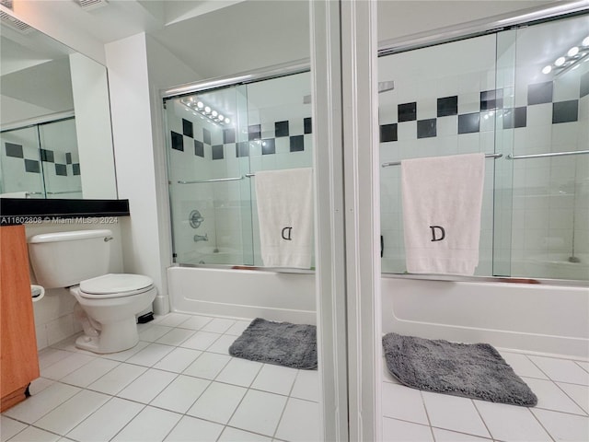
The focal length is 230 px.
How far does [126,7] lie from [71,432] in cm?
209

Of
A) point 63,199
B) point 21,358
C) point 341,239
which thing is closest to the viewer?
point 341,239

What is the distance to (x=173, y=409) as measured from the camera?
33.7 inches

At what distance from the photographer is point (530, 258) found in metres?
1.50

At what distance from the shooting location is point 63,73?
1.51 metres

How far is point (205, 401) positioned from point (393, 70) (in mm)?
2201

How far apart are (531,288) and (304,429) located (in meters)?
1.23

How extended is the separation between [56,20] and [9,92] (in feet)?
1.69

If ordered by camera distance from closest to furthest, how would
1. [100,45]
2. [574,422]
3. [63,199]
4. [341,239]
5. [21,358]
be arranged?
[341,239]
[574,422]
[21,358]
[63,199]
[100,45]

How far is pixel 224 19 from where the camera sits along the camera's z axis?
4.86 feet

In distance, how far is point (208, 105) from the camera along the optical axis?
71.6 inches

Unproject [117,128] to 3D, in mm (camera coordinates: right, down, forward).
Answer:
(-1264, -660, 1617)

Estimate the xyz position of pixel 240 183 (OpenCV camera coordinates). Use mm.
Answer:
(-434, -301, 1828)

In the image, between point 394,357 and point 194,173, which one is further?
point 194,173

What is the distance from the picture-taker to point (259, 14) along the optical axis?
1452 mm

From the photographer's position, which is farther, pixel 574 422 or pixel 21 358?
pixel 21 358

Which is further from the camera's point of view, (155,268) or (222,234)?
(222,234)

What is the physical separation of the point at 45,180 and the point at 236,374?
1659 millimetres

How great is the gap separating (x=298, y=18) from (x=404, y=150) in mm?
1166

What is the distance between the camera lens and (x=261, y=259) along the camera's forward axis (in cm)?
152

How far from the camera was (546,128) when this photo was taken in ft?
4.97

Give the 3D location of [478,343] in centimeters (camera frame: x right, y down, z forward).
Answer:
(96, 63, 118)

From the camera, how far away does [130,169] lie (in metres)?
1.61
